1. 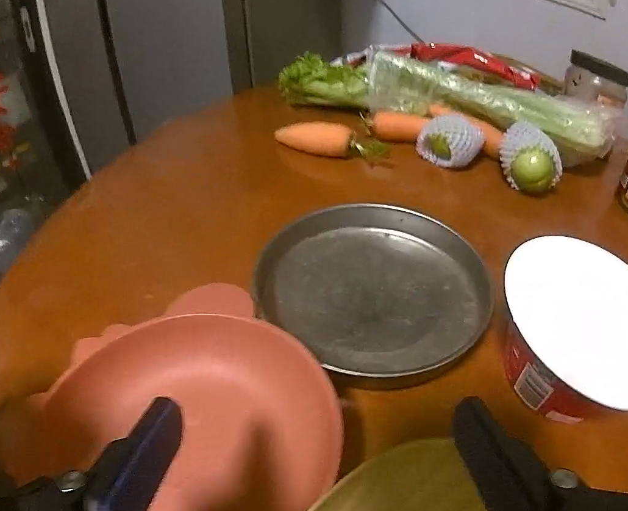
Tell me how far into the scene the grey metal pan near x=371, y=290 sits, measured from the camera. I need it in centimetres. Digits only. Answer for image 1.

23

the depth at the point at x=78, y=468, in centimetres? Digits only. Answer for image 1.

13

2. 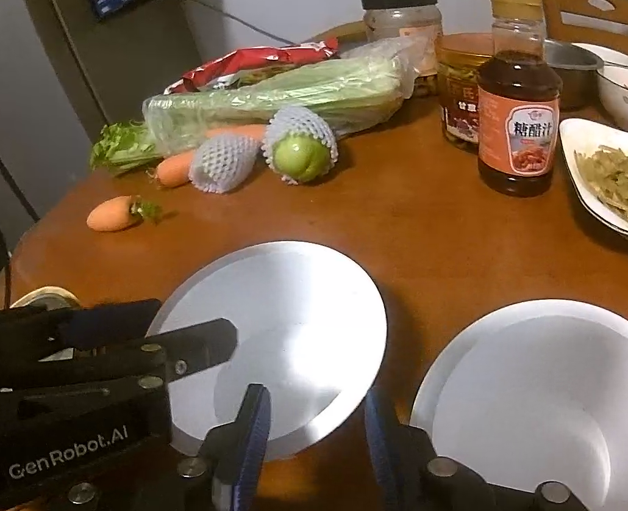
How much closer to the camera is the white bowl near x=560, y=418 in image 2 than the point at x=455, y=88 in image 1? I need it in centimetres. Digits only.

23

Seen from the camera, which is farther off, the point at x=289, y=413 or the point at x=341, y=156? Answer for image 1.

point at x=341, y=156

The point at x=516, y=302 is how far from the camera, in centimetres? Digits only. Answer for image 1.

15

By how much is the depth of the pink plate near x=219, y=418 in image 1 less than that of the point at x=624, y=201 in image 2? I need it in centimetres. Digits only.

4

